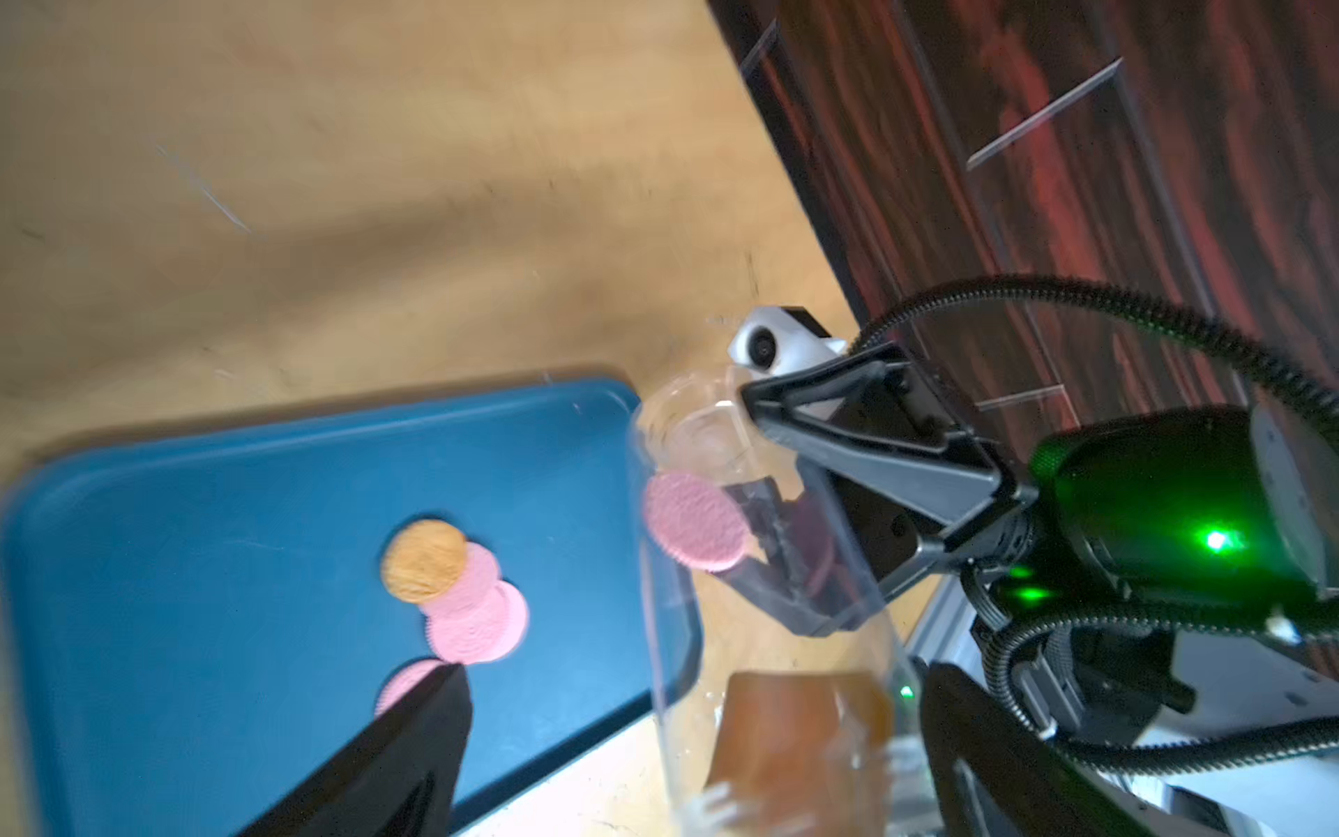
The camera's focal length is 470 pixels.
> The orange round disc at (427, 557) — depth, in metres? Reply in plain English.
From where the picture was taken, the orange round disc at (427, 557) is about 0.267 metres away.
